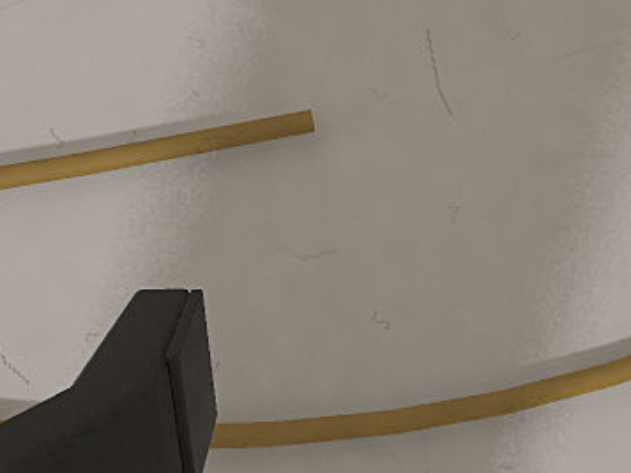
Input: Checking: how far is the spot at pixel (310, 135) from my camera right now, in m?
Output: It's roughly 0.207 m from the lens.
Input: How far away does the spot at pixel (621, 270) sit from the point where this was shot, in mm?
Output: Its depth is about 203 mm.
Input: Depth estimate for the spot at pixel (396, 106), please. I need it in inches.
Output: Somewhere near 8.2 in.
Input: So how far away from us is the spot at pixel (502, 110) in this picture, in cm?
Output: Roughly 20.9 cm from the viewpoint.
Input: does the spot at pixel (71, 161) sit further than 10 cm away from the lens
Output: Yes
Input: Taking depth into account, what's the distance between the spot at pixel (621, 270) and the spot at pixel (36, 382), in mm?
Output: That's roughly 139 mm.
